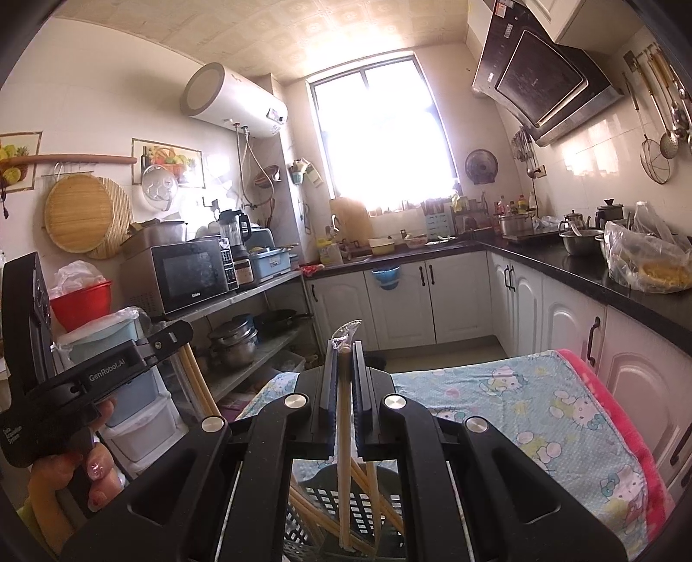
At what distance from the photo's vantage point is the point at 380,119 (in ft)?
6.938

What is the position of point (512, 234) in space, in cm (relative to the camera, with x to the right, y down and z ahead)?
(99.4, -29.6, 132.3)

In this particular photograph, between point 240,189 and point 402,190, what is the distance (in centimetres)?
134.9

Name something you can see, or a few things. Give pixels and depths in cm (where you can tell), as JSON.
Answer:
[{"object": "black counter", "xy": [602, 273]}, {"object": "microwave", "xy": [190, 273], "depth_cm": 97.1}, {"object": "water heater", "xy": [234, 100]}]

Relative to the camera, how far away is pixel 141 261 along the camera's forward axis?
0.804 meters

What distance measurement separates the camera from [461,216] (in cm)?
192.7

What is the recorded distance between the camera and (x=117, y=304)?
2.827 feet

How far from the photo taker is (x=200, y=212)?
4.844ft

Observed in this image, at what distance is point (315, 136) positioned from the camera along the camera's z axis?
2.218 m

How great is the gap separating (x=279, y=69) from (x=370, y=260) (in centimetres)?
204.7

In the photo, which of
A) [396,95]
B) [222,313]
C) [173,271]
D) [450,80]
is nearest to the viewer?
[173,271]

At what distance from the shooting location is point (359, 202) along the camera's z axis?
2.260m

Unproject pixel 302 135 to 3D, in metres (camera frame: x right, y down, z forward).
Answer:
(-0.395, -1.430, 2.235)

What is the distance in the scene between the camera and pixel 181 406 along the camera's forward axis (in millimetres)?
849

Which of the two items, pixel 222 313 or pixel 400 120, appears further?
pixel 400 120

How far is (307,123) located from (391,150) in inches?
33.54

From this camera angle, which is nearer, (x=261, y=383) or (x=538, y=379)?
(x=538, y=379)

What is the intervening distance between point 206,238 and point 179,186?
0.579 meters
